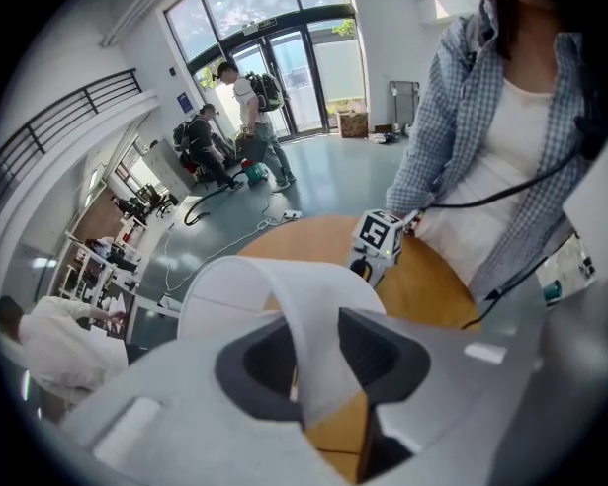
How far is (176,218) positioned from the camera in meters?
2.69

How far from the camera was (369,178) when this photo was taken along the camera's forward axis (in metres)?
1.64

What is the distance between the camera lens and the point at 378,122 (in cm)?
210.8

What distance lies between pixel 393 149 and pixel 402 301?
2.51 metres

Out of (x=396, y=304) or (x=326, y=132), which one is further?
(x=326, y=132)

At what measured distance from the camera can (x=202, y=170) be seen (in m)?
3.08

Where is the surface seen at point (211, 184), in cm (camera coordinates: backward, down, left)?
(-299.7, -133.0, 215.2)

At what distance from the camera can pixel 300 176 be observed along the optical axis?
204.1 cm

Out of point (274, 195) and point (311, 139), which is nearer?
point (274, 195)

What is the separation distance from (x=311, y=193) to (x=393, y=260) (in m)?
1.63

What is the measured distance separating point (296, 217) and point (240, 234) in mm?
710

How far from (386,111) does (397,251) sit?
10.443ft

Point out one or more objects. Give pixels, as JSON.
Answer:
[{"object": "close white lampshade", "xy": [234, 288]}]

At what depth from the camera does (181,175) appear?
3.01 meters

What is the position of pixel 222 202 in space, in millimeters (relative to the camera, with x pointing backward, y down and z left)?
(-2312, -683, 1378)

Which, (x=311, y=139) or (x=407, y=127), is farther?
(x=311, y=139)

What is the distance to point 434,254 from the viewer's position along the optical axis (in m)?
0.38

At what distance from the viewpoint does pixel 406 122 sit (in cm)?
196.6
